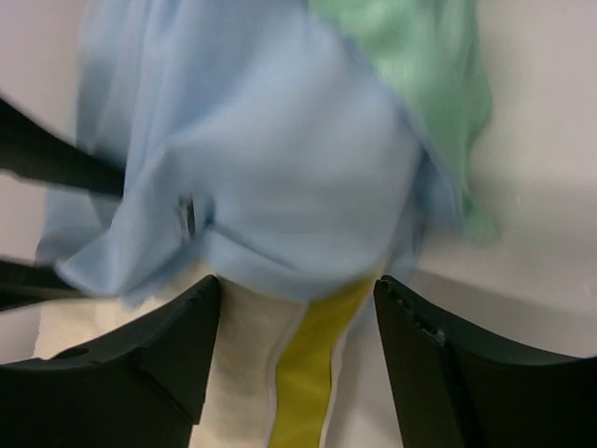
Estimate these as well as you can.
how far away is point x=263, y=208 from the camera in this shot
Report lengths in centimetres. No need to be exact.
13cm from the camera.
Out of point x=113, y=417 and point x=133, y=232, which is closer in?
The closer one is point x=113, y=417.
Give me the direct distance from point x=373, y=138 to point x=348, y=287. Report lengths in centimetres. No need to be exact.
Roughly 5cm in a straight line.
Please estimate how far point x=333, y=292 lies from point x=133, y=232. Report lengths in centimetres. No need to be exact.
It's about 8cm.
Depth of point x=348, y=287 from the viewer? Report lengths in centimetres. No need to be exact.
Depth: 14cm.
How much distance separates the camera from point x=333, y=292? Report lengths in centimetres. No need to be exact.
I'd estimate 14cm.
Is point x=236, y=419 nearer to the point the photo was taken from than point x=373, y=138? Reply YES or NO.
NO
